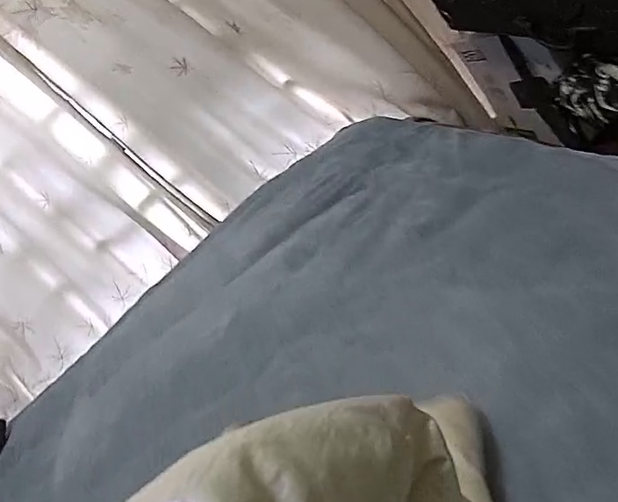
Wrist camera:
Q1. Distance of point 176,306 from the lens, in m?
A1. 1.156 m or so.

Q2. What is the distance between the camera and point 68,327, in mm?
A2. Depth: 1474 mm.

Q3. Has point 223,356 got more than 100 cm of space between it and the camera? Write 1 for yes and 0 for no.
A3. 0

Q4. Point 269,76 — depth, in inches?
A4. I'd say 55.2 in.

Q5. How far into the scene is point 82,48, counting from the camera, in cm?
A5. That's 126.2 cm.

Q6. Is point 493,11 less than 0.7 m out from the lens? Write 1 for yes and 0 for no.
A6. 0

